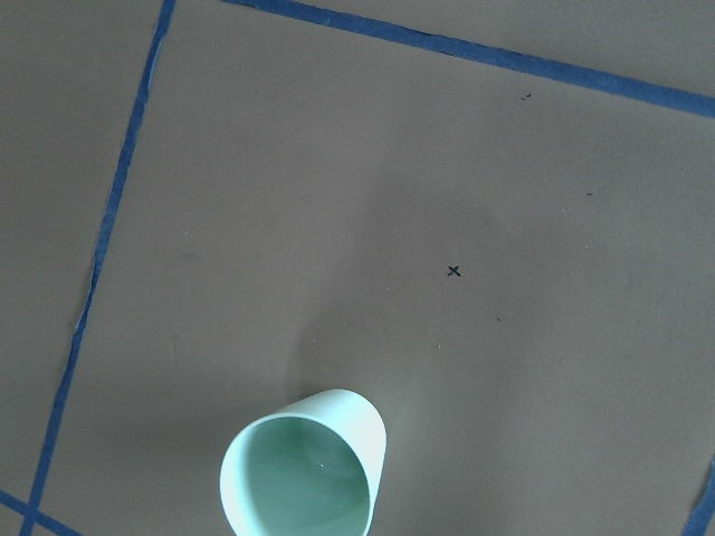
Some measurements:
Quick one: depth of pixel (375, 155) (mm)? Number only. 313
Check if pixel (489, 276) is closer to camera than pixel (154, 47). yes
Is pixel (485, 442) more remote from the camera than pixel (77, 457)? no
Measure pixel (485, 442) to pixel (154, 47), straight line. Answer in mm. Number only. 332
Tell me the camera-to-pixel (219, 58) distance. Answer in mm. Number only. 336
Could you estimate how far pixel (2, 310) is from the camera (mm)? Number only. 387
